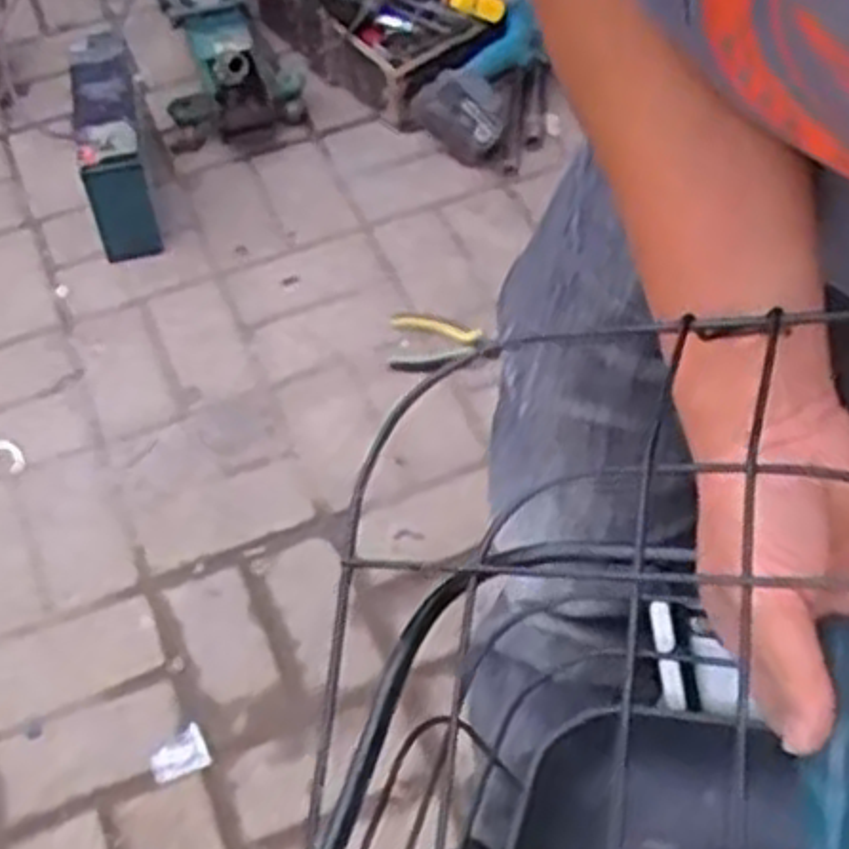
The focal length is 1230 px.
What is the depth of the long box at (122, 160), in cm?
153.3
